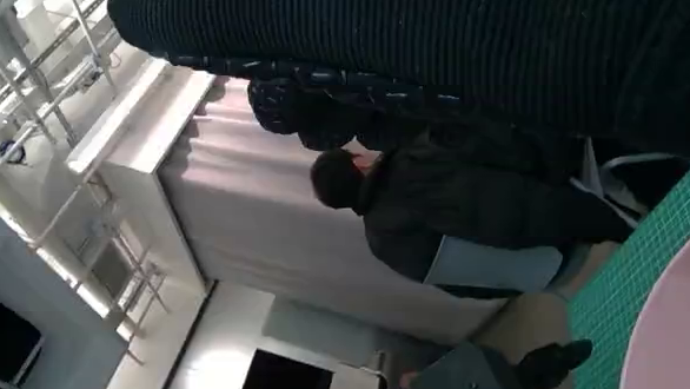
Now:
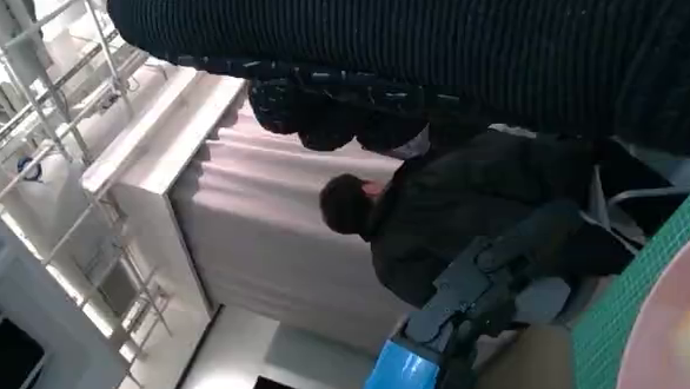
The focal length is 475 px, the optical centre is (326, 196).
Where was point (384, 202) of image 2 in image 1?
[375, 175]
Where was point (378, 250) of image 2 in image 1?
[371, 223]
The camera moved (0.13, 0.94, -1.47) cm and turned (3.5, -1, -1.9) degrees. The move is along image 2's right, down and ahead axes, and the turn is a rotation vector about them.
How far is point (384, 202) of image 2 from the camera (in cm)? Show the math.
Match in image 1: (375, 175)
Lens distortion: small
With the camera's turn undone = (375, 175) rotated by (-3.5, 1, 1.9) degrees = (384, 206)
Shift in y = 206 − 202 = 4 px, too small to triangulate
Depth by eye ≈ 115.5 cm
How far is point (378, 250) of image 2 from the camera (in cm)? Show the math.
Match in image 1: (371, 223)
Lens distortion: small
With the camera's turn undone = (371, 223) rotated by (-3.5, 1, 1.9) degrees = (378, 254)
Shift in y = 254 − 250 = 4 px, too small to triangulate
Depth by eye ≈ 111.8 cm
